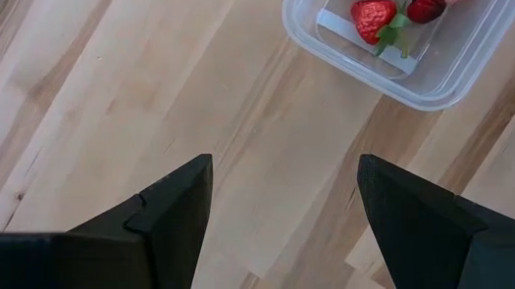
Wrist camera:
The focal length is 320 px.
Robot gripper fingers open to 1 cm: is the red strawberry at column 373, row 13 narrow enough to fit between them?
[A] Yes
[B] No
B
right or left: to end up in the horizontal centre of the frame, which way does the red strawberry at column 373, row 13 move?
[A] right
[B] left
B
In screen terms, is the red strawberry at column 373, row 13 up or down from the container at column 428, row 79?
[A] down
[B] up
B
